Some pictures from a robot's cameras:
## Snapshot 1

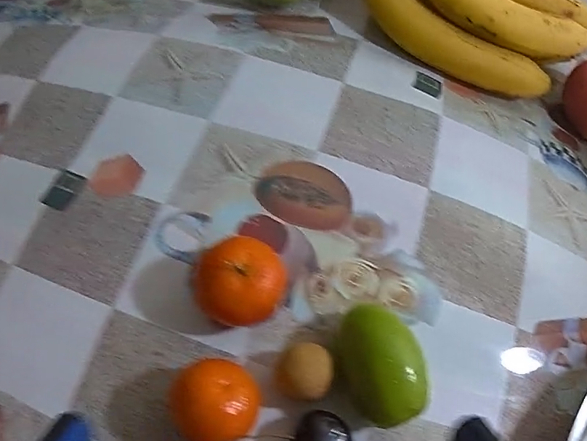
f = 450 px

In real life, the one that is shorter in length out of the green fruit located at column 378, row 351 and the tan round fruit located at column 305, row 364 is the tan round fruit.
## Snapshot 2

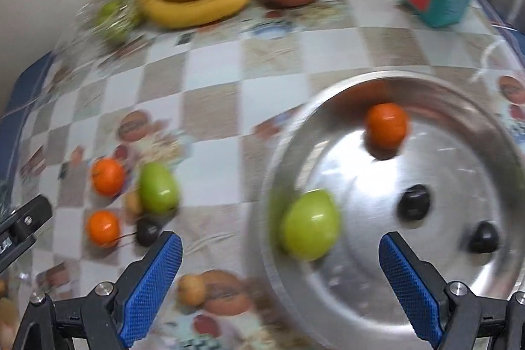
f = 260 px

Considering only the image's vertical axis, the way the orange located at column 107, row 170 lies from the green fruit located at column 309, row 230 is up.
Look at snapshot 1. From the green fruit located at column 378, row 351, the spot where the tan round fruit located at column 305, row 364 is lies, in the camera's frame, 28 mm left, 6 mm down and 8 mm forward.
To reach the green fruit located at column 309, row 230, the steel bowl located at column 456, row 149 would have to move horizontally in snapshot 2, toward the left.
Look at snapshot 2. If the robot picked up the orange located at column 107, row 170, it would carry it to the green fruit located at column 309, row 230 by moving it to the right in the frame.
